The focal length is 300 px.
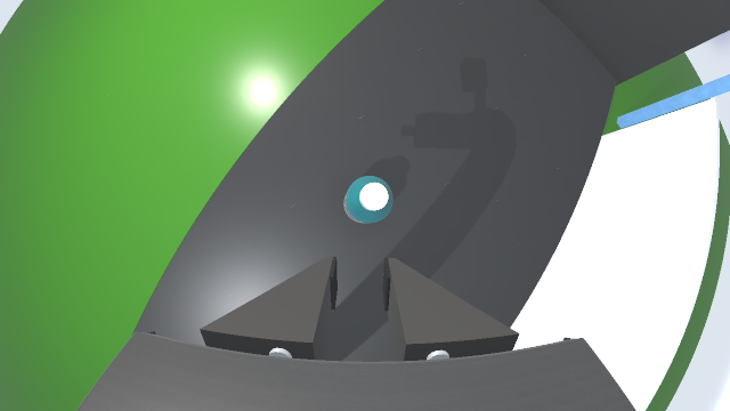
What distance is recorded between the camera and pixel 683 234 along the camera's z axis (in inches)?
12.74

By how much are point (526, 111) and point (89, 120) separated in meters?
2.136

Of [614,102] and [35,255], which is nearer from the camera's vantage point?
[35,255]

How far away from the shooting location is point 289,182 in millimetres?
431

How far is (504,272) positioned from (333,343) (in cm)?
30.5

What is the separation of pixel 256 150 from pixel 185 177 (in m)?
1.103

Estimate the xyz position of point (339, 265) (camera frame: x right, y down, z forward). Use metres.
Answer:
(-0.038, 0.088, 0.432)

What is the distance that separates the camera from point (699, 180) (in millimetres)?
321

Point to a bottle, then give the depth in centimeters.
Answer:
[368,199], 31.5 centimeters

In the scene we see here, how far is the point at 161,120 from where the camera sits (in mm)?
1266

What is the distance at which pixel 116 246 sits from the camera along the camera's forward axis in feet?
3.932

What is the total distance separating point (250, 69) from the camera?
133.4cm

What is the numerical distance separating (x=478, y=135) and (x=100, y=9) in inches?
104.30

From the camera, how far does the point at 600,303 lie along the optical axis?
45.2 cm

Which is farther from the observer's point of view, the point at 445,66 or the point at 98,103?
the point at 98,103

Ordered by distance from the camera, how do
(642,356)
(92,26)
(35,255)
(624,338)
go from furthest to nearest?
(92,26)
(35,255)
(624,338)
(642,356)

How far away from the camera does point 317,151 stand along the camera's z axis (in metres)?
0.438

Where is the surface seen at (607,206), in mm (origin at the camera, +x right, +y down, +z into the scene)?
(621, 1, 585)
